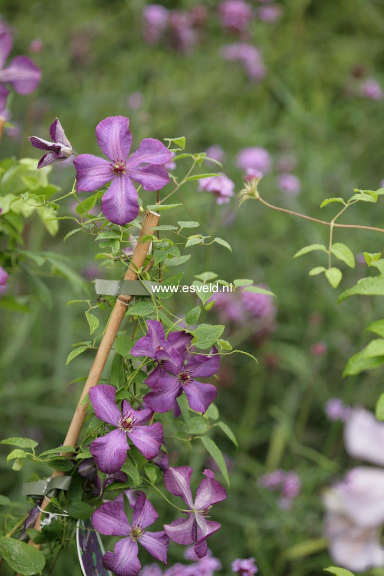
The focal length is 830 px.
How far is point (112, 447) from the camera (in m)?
0.60
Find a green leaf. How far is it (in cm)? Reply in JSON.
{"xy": [216, 456], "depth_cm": 66.6}
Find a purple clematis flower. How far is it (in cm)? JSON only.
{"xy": [121, 169], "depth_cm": 62.9}
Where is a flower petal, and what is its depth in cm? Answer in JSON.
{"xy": [120, 201], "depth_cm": 61.4}
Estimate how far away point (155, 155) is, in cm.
63.6
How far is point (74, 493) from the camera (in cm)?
65.8
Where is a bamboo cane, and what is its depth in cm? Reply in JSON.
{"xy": [106, 345], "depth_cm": 65.0}
